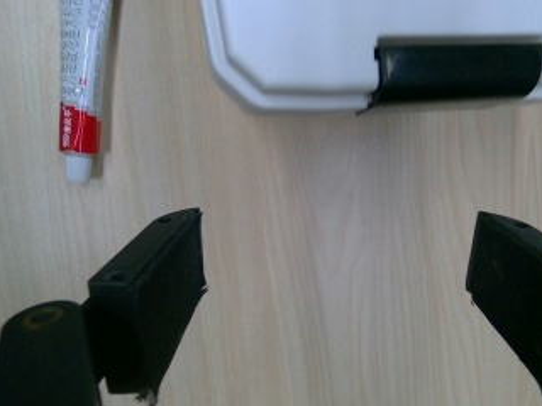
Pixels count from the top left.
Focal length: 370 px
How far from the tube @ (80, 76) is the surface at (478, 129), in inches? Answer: Roughly 11.4 in
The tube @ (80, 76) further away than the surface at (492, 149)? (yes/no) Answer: No
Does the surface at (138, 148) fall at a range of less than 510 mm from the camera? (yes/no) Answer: Yes
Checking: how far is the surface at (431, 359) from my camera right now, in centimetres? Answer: Roughly 31.6 cm
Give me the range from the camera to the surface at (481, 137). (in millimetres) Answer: Roughly 290 mm
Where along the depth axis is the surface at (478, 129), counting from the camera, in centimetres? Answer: Roughly 28.8 cm
